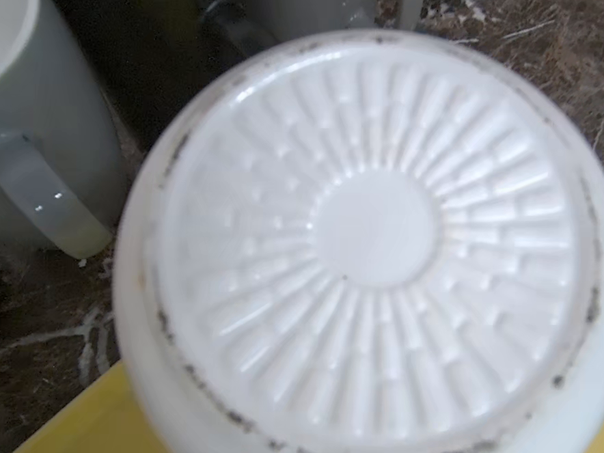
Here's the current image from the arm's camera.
the depth at the spot at pixel (216, 186)?
Answer: 81mm.
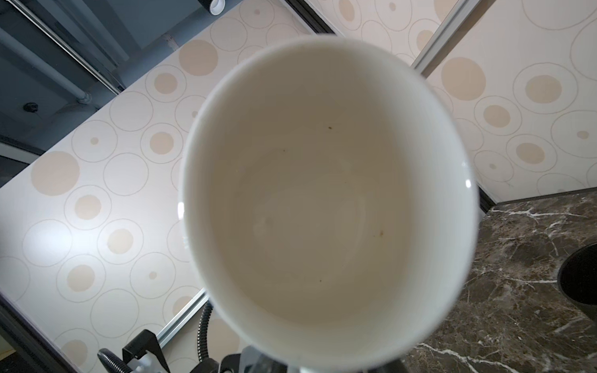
the depth at the spot at pixel (172, 154)?
Answer: 753mm.
